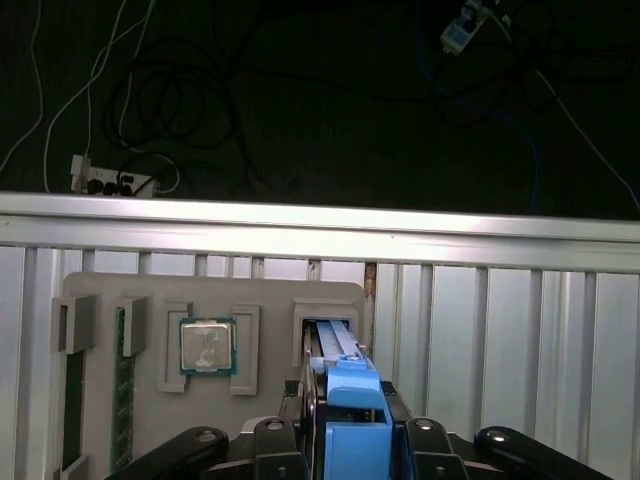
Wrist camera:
the processor chip seen at <207, 339> measured width - 3.5 cm
